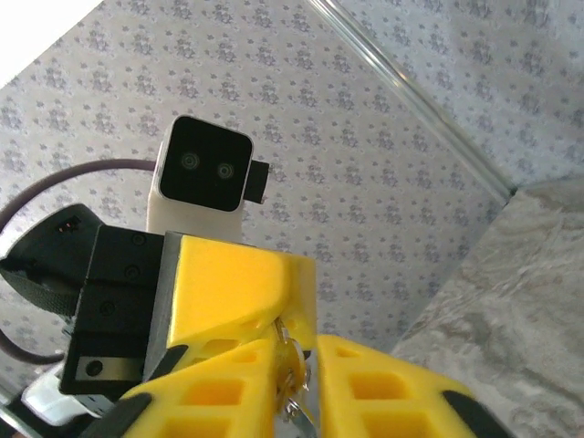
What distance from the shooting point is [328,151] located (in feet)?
2.564

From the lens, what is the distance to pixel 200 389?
72 millimetres

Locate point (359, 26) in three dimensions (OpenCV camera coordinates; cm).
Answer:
(14.4, -41.7, 77.0)

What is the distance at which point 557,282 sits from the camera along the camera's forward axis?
1.690 ft

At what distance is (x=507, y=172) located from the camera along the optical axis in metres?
0.793

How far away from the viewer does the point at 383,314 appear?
782 millimetres

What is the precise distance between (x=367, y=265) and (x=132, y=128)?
0.568m

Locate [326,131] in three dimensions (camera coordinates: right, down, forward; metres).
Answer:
(0.071, -0.190, 0.782)

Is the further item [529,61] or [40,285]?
[529,61]

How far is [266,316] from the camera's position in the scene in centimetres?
8.6

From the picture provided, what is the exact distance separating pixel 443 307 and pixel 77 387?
0.677m

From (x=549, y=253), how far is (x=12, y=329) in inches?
37.94

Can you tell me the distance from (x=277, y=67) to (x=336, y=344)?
77.5 cm

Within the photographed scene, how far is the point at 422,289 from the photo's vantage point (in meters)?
0.799

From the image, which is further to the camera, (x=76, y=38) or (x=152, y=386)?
(x=76, y=38)

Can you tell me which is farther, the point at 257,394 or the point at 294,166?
the point at 294,166

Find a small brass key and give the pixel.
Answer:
[294, 365]

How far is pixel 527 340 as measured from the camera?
48.2cm
